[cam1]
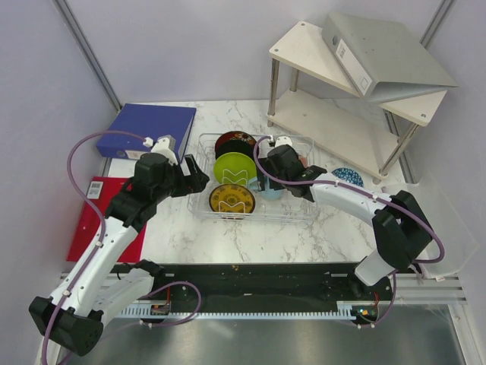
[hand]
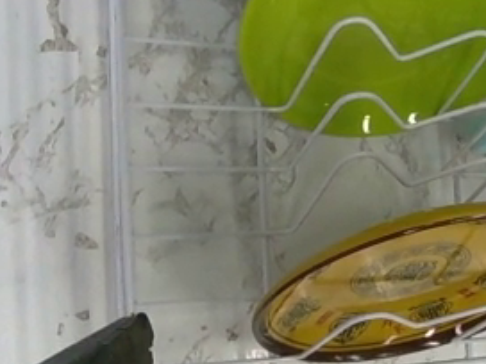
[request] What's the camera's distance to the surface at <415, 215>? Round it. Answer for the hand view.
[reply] 10 in
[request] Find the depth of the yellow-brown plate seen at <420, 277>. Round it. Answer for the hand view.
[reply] 12 in
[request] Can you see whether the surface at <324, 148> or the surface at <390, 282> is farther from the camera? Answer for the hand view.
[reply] the surface at <324, 148>
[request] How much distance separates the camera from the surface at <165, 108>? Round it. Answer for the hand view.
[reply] 14 in
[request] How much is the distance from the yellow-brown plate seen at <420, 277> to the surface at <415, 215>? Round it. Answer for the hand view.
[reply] 3 in
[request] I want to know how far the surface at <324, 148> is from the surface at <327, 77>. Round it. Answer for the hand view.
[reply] 2 in
